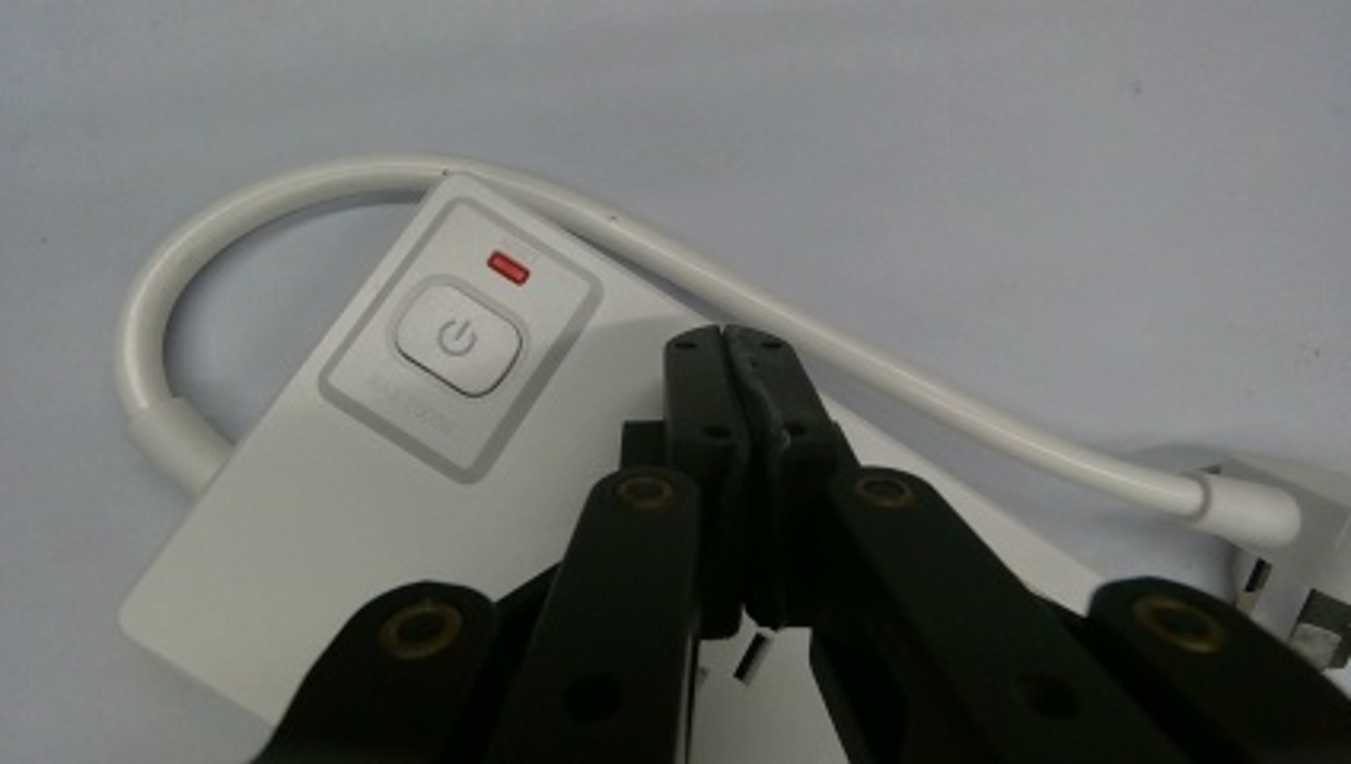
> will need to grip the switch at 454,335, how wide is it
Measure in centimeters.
1.8 cm
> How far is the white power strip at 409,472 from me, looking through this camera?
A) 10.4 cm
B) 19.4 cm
A)
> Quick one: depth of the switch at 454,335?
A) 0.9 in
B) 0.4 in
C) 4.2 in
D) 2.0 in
C)
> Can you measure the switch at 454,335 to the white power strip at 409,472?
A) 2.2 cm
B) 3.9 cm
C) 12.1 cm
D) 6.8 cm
A)
